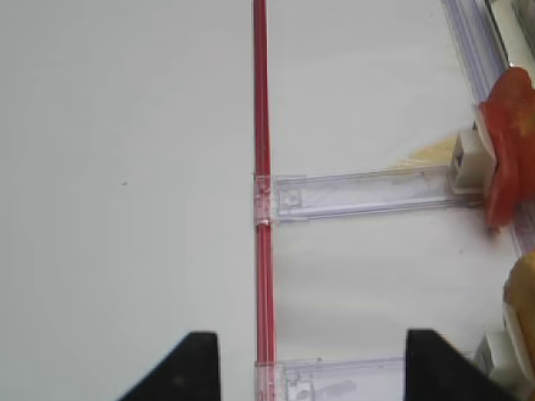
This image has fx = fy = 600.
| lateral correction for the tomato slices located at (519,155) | Right 12.7 centimetres |
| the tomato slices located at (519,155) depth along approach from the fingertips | 24.5 centimetres |
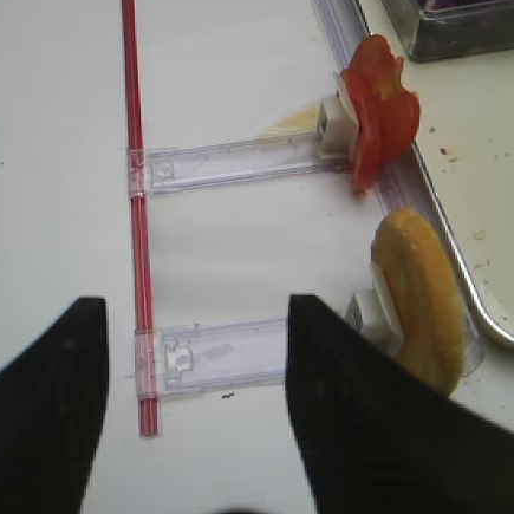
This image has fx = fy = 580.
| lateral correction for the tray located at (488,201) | Right 18.8 centimetres |
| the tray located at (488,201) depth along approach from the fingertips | 24.0 centimetres |
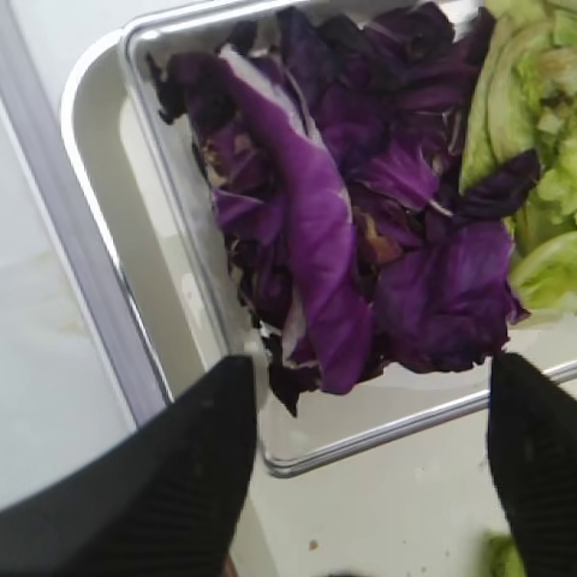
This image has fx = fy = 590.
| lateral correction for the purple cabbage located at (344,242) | Left 0.8 centimetres |
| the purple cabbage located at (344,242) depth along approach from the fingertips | 6.4 centimetres |
